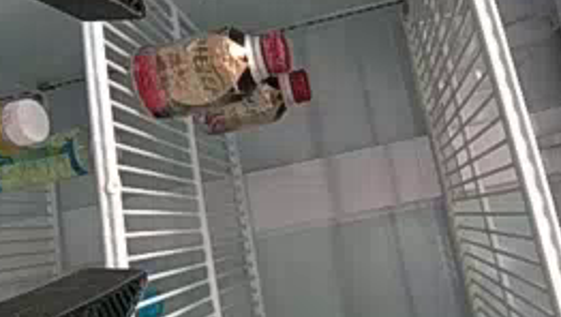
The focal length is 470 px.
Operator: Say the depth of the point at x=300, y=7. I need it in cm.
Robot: 60.9 cm
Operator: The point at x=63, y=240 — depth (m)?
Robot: 0.712 m
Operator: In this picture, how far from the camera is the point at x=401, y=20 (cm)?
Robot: 65.0 cm
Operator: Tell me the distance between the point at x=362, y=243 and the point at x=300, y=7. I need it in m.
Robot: 0.326 m
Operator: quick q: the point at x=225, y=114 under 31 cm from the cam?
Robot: Nope
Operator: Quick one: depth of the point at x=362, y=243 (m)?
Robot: 0.626 m
